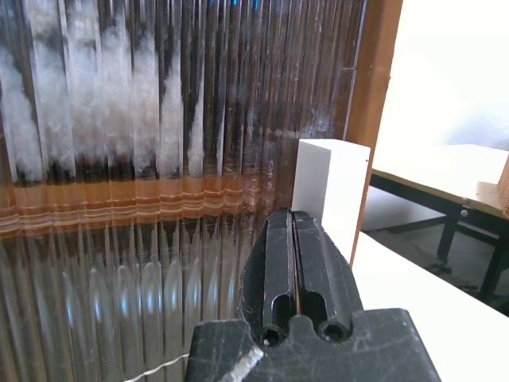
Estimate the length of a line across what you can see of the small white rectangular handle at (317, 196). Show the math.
Real size ≈ 2.5 cm
Edge pixels: (293, 193), (360, 203)
Size in pixels = √((360 − 293)² + (203 − 193)²) = 68 px
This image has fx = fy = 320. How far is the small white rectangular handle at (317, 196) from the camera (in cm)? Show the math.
Distance = focal length × real size ÷ size in pixels = 320 × 2.5 ÷ 68 = 11.8 cm
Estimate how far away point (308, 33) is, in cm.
12.1
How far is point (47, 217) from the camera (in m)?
0.112
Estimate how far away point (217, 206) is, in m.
0.133
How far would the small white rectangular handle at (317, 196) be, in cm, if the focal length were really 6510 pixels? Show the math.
Distance = focal length × real size ÷ size in pixels = 6510 × 2.5 ÷ 68 = 239.3 cm
